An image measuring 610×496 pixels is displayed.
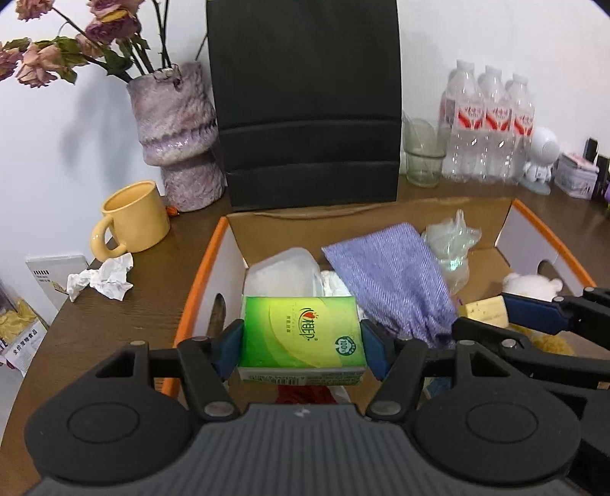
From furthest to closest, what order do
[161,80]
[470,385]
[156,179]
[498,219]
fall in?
1. [156,179]
2. [161,80]
3. [498,219]
4. [470,385]

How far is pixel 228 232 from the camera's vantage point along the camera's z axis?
27.4cm

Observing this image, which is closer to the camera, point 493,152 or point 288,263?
point 288,263

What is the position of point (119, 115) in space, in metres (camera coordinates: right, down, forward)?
(-0.376, -0.287, 0.444)

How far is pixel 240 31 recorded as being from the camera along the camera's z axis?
0.916 ft

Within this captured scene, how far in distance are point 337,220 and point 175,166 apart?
0.287 metres

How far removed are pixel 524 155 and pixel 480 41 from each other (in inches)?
9.41

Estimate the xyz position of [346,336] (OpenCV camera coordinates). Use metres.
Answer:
(0.022, 0.041, 0.141)

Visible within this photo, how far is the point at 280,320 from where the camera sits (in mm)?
147

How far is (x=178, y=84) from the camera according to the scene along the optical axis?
1.041 ft

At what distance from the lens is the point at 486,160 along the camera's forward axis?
437 millimetres

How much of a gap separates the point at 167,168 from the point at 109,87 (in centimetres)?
26.7

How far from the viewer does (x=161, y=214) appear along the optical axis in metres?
0.390

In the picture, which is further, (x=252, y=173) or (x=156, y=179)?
(x=156, y=179)

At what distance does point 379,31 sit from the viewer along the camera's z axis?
26.9 cm

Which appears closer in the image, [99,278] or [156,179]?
[99,278]

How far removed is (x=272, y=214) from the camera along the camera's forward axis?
10.88 inches

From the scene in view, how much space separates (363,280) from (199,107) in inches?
13.47

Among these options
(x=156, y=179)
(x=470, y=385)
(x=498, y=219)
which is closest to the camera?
(x=470, y=385)

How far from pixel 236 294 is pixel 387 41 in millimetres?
355

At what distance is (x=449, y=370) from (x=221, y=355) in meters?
0.087

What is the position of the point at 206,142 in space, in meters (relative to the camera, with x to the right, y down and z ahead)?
(-0.147, -0.172, 0.392)

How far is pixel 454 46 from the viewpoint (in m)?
0.344
